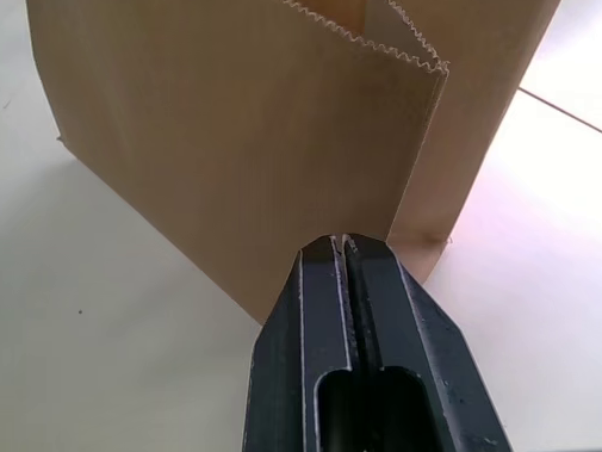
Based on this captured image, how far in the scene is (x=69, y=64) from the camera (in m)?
0.182

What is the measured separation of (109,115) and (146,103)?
36 mm

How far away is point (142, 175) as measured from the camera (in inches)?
7.15

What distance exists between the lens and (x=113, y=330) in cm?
19.5

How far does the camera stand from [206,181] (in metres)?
0.149

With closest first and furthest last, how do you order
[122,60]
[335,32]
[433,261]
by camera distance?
[335,32] < [122,60] < [433,261]

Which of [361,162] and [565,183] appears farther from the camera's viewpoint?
[565,183]

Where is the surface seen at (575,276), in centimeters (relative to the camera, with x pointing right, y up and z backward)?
(13.0, -2.4, -22.2)

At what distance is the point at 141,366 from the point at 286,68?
0.136 m

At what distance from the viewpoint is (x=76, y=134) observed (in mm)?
222

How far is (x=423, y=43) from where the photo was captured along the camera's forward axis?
0.294ft

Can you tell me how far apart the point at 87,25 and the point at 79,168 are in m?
0.107

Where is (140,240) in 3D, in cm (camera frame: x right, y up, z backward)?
(-7.5, -0.7, -21.9)

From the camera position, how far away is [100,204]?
23.3 centimetres

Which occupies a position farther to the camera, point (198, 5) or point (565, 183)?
point (565, 183)

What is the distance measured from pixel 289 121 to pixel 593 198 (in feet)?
0.703

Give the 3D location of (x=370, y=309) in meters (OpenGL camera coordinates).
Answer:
(0.010, -0.012, -0.068)

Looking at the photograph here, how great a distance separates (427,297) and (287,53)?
0.061 metres

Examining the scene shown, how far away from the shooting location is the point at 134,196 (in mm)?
220

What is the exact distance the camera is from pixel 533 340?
20.0 cm

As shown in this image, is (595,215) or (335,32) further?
(595,215)

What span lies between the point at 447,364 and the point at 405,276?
0.65 inches

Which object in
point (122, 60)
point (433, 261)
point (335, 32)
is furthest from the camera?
point (433, 261)
